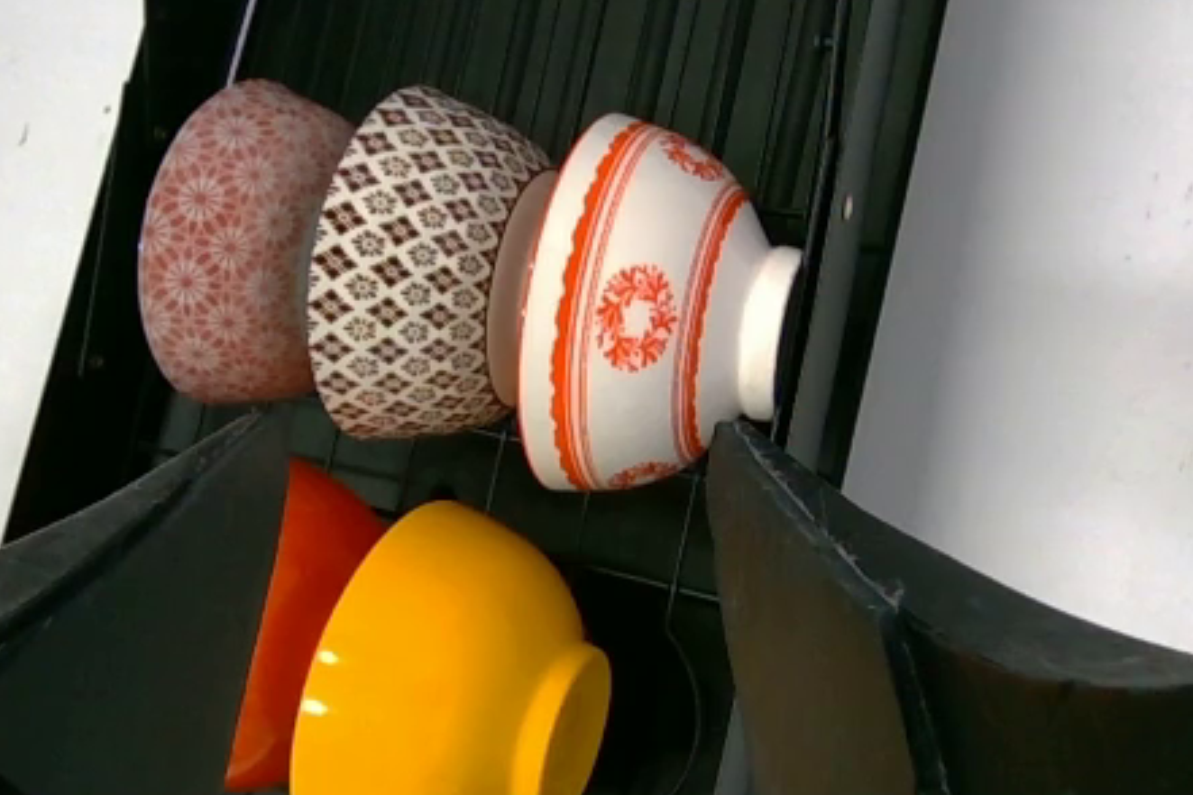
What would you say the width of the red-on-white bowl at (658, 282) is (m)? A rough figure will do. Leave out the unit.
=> 0.07
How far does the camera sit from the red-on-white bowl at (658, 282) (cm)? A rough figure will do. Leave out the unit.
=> 27
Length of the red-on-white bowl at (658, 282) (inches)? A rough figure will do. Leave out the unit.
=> 4
